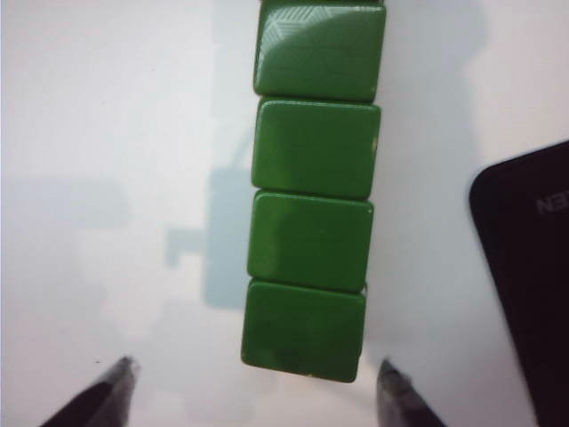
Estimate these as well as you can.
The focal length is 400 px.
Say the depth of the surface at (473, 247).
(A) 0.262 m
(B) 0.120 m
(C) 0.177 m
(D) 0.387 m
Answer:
(C)
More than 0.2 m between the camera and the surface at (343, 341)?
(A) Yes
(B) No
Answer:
(B)
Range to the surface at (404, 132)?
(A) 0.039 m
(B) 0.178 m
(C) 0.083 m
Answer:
(B)
